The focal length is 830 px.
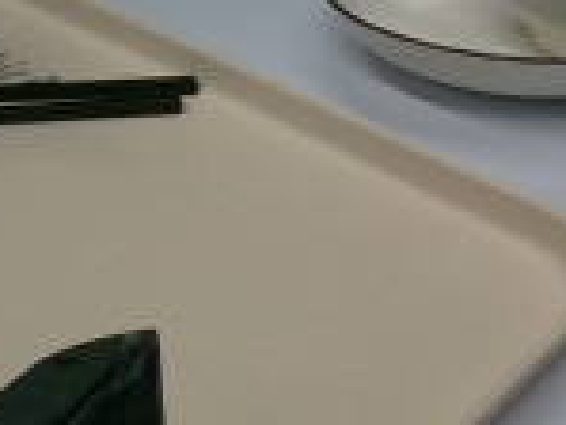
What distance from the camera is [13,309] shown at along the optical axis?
0.26m

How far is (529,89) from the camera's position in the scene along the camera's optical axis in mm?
302

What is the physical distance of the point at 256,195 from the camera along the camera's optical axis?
0.29m

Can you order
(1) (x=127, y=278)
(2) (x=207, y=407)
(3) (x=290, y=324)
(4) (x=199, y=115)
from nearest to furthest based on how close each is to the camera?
(2) (x=207, y=407)
(3) (x=290, y=324)
(1) (x=127, y=278)
(4) (x=199, y=115)

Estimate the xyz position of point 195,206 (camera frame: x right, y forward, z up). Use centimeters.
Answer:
(-2.8, 28.7, 0.1)

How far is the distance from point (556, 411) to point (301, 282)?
0.280 feet

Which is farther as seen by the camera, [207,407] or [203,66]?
[203,66]

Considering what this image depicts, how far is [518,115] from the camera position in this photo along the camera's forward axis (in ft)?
1.04

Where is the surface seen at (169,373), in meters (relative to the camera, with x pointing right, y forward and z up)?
(-0.030, 0.229, -0.044)

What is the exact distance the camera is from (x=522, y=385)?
0.20 meters

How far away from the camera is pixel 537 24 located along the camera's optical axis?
318 mm

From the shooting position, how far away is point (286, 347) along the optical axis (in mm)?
230

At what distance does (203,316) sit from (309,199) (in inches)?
2.37

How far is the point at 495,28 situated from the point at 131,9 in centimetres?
17.7

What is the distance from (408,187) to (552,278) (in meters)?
0.06

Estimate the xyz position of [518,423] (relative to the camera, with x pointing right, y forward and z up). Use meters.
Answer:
(0.060, 0.202, -0.054)

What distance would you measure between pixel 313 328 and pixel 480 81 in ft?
0.42

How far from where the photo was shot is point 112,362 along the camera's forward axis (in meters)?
0.08

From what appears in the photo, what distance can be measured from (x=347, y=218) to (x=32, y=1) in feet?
0.76

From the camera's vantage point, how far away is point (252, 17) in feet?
1.34

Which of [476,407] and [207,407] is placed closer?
[476,407]

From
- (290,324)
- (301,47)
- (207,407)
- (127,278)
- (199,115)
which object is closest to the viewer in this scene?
(207,407)

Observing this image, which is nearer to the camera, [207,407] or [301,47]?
[207,407]
